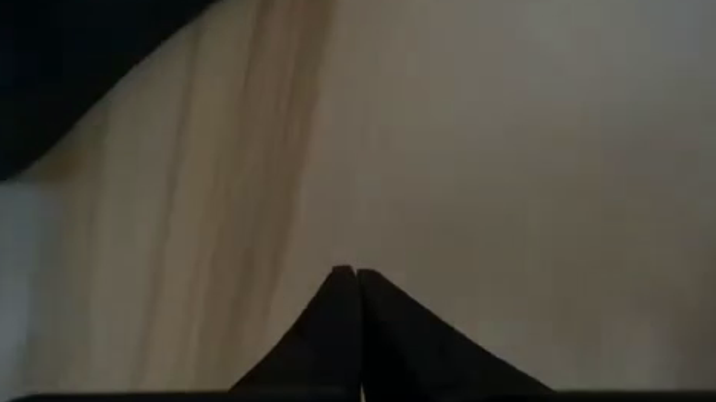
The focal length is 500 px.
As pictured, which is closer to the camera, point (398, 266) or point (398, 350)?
point (398, 350)

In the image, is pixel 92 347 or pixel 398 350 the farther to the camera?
pixel 92 347

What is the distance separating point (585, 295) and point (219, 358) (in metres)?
0.115

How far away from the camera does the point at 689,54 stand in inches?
4.66

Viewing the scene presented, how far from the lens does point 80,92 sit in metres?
0.168

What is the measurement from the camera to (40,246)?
19.3cm

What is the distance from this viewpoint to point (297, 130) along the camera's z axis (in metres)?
0.151

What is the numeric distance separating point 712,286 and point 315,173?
4.02 inches

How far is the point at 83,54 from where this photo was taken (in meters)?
0.161

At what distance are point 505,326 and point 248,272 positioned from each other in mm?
80

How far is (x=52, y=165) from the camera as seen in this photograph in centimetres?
18.7

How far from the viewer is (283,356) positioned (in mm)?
65

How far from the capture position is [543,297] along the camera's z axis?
0.132 metres

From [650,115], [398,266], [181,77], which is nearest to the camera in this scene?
[650,115]

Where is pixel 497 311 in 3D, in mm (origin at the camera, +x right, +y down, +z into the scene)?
(37, 29, 135)

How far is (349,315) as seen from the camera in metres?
0.080

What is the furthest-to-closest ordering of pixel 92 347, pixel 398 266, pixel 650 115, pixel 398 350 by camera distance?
pixel 92 347, pixel 398 266, pixel 650 115, pixel 398 350

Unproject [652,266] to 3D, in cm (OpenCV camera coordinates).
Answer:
(6.9, 1.6, 12.3)

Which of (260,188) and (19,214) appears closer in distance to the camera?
(260,188)

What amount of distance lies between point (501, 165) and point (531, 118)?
14 mm

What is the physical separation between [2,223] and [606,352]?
0.229 metres

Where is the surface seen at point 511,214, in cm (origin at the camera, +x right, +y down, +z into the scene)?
(3.9, 0.4, 13.3)

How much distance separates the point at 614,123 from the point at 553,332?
54 millimetres
